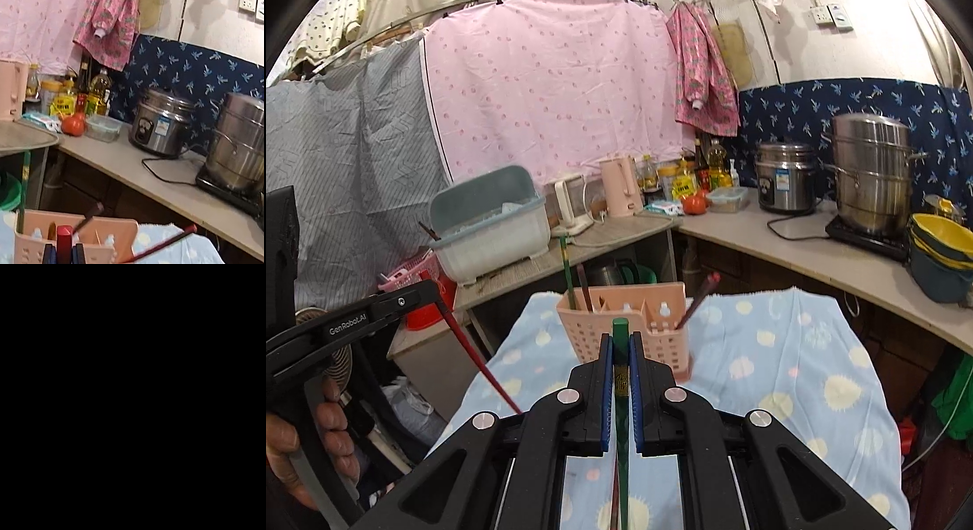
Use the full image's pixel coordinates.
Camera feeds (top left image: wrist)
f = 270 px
Input: In the actual world, point (x=157, y=94) is how far from point (x=198, y=178)? No need to be exact. Tell me briefly.
Output: The straight-line distance between point (x=157, y=94) and point (x=198, y=178) is 39 centimetres.
Input: is the camera less than 70 centimetres away from point (x=132, y=37)
Answer yes or no.
Output: No.
Input: So how far away from us is point (x=157, y=94) in this picture? No need to be exact. Tell me briefly.
Output: The range from the camera to point (x=157, y=94) is 111 centimetres.
Input: Could you estimate how far point (x=228, y=208) is from the camera? No need to be exact. Tell me briefly.
Output: The distance between the lens and point (x=228, y=208) is 88 centimetres.
Input: Range to point (x=198, y=178)? No need to be exact. Tell me briefly.
Output: By my estimate, point (x=198, y=178) is 94 centimetres from the camera.
Input: does point (x=59, y=8) exceed 200 centimetres in distance from the camera
Answer yes or no.
Output: No.
